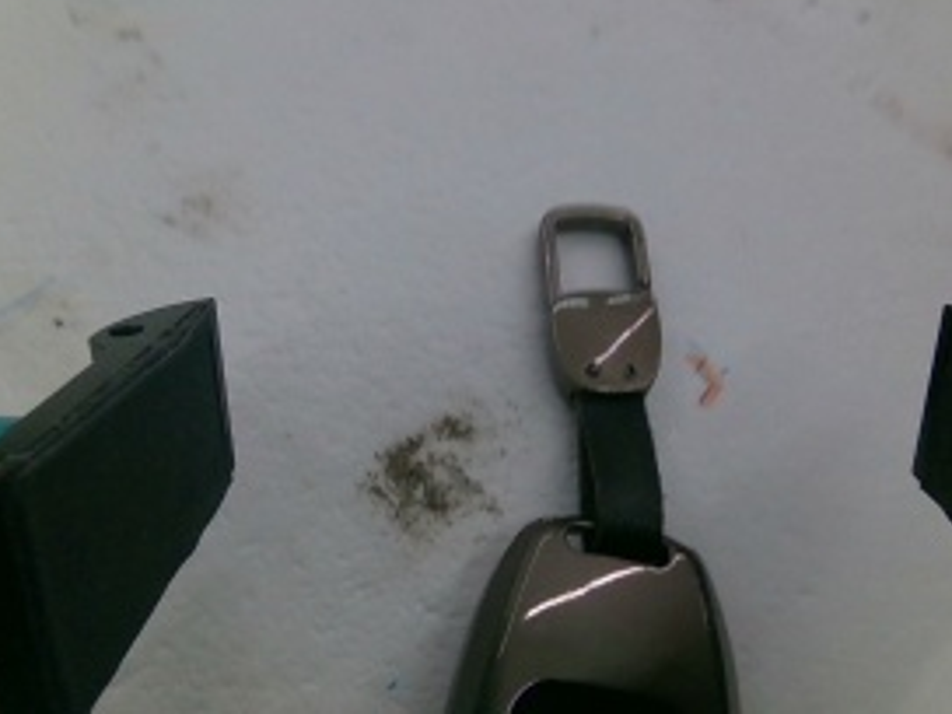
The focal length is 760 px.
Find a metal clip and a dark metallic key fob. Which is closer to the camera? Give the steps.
Metal clip: pixel (607, 327), depth ≈ 14.4 cm
Dark metallic key fob: pixel (596, 631), depth ≈ 11.0 cm
Compare the depths: 11.0 < 14.4
Closer: dark metallic key fob
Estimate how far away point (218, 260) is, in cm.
15.3
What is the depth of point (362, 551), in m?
0.13
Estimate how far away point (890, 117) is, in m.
0.19
